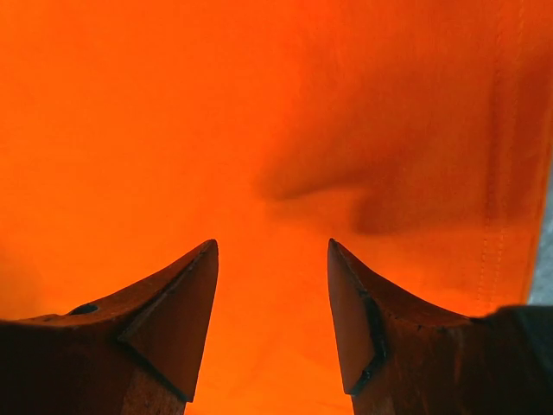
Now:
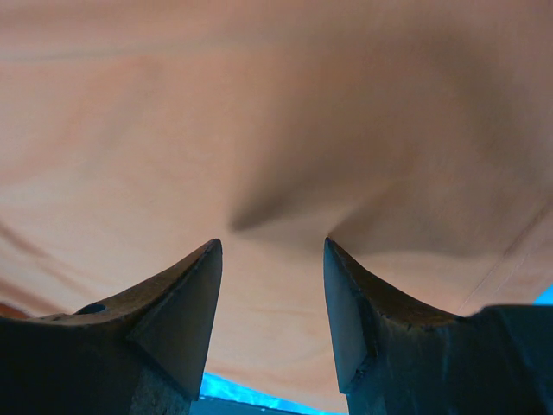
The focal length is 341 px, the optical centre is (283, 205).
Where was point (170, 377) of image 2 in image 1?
on the gripper
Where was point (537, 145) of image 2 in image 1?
[388, 152]
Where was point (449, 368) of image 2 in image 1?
on the gripper
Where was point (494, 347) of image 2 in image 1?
on the gripper
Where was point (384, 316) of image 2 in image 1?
on the gripper
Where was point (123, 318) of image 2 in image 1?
on the gripper
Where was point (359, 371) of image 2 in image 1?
on the gripper
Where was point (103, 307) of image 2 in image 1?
on the gripper
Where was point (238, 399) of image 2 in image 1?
out of view
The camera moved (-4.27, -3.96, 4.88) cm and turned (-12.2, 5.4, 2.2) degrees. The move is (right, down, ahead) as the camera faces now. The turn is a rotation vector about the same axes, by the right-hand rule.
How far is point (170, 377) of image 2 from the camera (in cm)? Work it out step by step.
Match in image 1: it moves with the camera, so can't triangulate
Depth by eye: about 8.4 cm
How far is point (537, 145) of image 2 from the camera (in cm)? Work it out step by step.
Match in image 1: (388, 152)
Lens distortion: small
Corrected for the turn = (388, 152) rotated by (12.2, -5.4, -2.2) degrees = (355, 73)
Disparity in x = 355 - 537 = -182 px
Pixels from centre = 355 - 283 = 72 px
Depth = (focal length * move right - pixels from centre * move ahead) / disparity = (341 * (-4.27) - 72 * 4.88) / (-182) = (-1456.07 - 351.36) / (-182) = -1807.43 / (-182) = 9.9 cm
